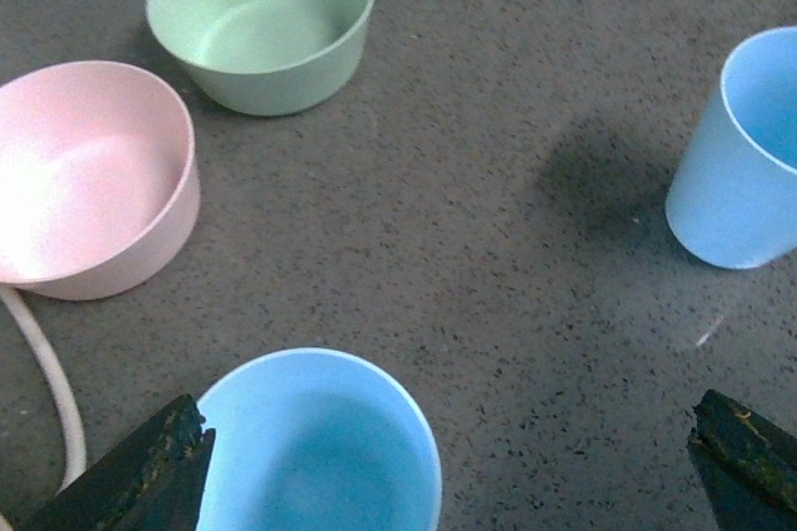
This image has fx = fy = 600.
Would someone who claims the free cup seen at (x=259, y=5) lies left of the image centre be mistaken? no
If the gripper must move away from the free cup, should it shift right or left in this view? right
